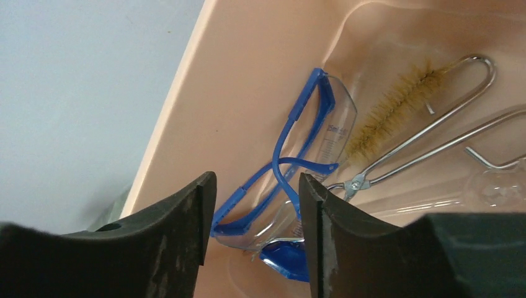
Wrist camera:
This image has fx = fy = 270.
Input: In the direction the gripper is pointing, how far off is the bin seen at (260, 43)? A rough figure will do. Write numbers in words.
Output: Eight centimetres.
